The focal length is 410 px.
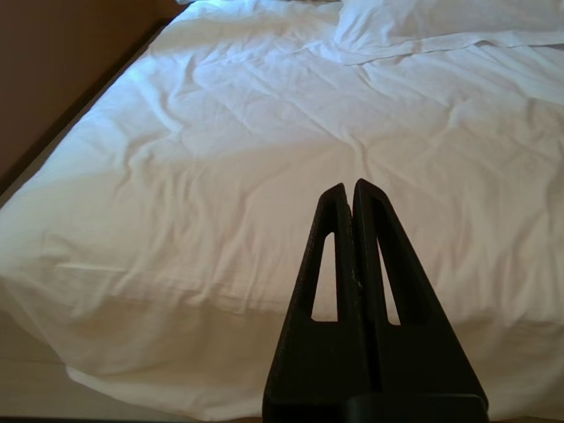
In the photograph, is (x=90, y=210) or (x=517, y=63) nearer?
(x=90, y=210)

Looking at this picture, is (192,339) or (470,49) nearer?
(192,339)

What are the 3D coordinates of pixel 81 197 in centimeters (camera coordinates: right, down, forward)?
(-29.1, -2.1, 62.4)

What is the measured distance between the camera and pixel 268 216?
0.564 m

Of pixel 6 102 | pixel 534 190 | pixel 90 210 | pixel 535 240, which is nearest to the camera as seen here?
pixel 535 240

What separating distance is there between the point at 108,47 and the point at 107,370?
1985mm

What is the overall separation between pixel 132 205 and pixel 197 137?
172 mm

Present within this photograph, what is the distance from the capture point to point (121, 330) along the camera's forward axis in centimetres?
59.2

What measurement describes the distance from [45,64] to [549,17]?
5.987 feet

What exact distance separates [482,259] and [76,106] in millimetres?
1984

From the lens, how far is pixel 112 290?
0.555 metres

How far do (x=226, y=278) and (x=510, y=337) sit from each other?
352mm

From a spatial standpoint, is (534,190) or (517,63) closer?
(534,190)

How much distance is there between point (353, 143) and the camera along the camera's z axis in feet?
2.189

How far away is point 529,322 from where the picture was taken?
0.453m

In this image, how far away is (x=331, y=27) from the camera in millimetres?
1024

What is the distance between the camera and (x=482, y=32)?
900mm

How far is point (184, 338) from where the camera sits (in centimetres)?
57.3

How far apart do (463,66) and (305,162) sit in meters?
0.468

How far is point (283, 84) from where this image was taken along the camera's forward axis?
2.717 ft

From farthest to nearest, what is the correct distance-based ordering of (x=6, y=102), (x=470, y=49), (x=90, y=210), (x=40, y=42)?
(x=40, y=42), (x=6, y=102), (x=470, y=49), (x=90, y=210)

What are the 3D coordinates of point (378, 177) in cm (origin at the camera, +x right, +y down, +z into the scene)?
(14.3, -5.0, 60.1)

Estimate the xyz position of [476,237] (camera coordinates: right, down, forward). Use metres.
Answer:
(0.248, 0.033, 0.506)
